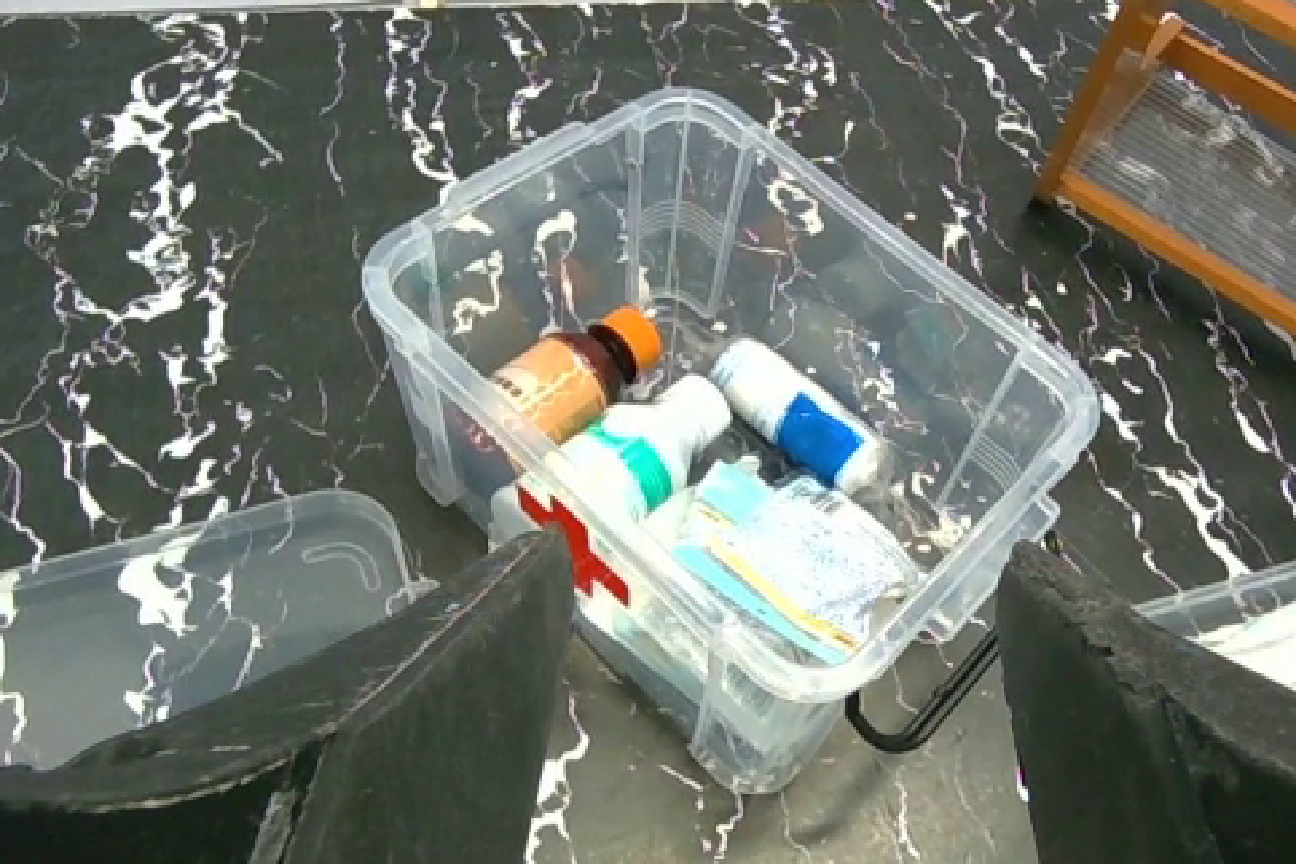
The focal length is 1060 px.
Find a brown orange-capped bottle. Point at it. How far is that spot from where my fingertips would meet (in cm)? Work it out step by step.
Where the fingertips would meet: at (778, 568), depth ≈ 14.9 cm
Brown orange-capped bottle: at (570, 374), depth ≈ 42.6 cm
Forward = object depth − fingertip depth = 42.6 − 14.9 = 27.7 cm
Right of the fingertips ≈ -8.7 cm
Down from the fingertips ≈ -4.3 cm
Straight-line distance = √(forward² + right² + down²) = √(27.7² + (-8.7)² + (-4.3)²) = 29.4 cm
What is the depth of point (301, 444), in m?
0.436
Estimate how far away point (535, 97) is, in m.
0.578
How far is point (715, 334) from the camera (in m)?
0.508
